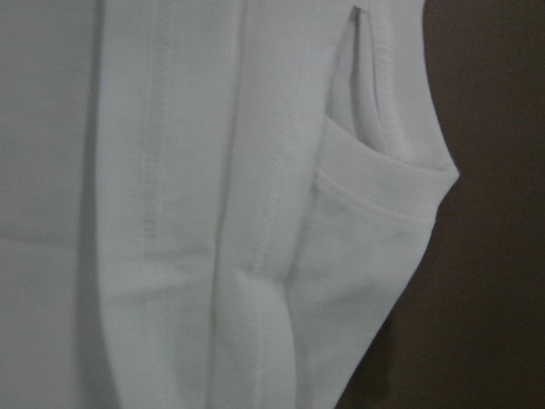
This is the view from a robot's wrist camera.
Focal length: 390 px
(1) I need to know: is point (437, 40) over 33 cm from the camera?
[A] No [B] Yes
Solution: A
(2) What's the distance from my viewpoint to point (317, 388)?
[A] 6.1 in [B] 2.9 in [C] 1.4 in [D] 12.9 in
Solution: A
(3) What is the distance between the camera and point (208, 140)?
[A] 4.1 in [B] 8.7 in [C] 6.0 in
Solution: C
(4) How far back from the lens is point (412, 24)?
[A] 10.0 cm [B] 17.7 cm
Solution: B
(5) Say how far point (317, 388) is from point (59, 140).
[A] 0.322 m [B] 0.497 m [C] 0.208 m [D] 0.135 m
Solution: D
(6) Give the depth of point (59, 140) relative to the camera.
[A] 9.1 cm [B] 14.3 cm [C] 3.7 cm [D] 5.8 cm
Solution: B
